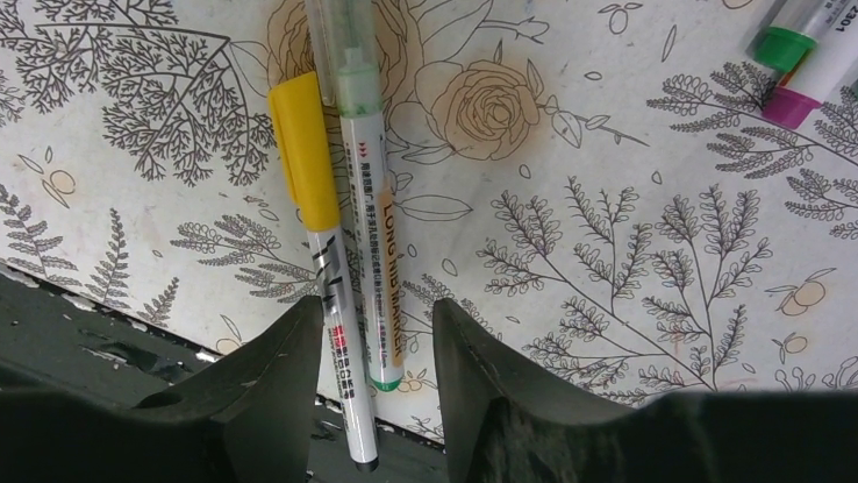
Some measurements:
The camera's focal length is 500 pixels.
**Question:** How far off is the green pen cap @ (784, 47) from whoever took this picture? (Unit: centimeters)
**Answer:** 11.7 centimeters.

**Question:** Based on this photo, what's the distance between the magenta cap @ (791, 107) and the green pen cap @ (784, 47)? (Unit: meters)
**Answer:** About 0.015 meters.

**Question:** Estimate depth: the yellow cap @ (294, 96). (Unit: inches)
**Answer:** 4.9 inches from the camera.

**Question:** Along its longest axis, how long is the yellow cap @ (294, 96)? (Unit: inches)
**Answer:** Looks like 1.6 inches.

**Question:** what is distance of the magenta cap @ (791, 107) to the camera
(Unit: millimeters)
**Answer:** The camera is 122 millimeters from the magenta cap @ (791, 107).

